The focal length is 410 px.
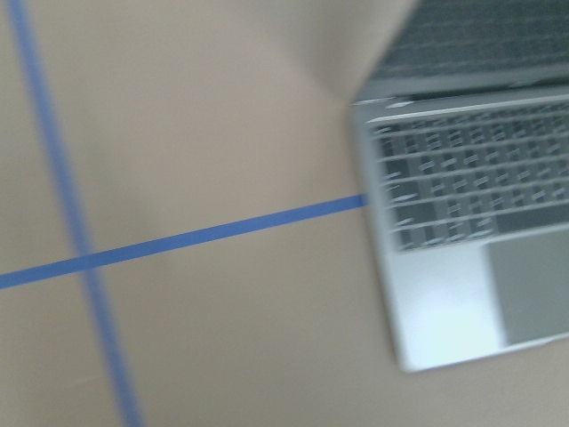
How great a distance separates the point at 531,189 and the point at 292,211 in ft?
0.66

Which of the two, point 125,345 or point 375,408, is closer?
point 125,345

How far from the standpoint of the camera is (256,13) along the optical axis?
0.32m

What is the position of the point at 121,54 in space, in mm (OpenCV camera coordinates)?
(-122, -120, 307)

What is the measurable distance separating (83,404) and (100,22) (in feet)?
0.92

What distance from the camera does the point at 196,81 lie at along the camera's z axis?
0.31 metres

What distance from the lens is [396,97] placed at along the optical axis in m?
0.33

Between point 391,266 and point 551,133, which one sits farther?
point 551,133

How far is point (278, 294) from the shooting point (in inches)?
12.44

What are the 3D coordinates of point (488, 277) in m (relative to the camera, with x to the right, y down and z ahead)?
(0.166, 0.051, 0.335)

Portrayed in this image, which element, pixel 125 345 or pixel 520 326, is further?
pixel 520 326

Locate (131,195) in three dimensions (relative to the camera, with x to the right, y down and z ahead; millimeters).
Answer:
(-113, -15, 304)

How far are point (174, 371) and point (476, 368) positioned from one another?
23.9 centimetres

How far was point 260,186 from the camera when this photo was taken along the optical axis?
1.041 feet

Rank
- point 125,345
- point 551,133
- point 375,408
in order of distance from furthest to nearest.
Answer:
1. point 551,133
2. point 375,408
3. point 125,345

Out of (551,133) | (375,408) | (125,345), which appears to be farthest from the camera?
(551,133)

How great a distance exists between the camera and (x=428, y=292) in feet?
1.08

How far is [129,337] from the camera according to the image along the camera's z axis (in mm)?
301

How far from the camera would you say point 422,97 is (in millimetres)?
335

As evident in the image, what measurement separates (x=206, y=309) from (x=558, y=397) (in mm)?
302

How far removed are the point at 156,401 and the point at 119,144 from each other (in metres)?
0.19

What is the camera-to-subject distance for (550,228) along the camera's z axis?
343mm

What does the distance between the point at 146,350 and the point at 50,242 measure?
0.10 metres
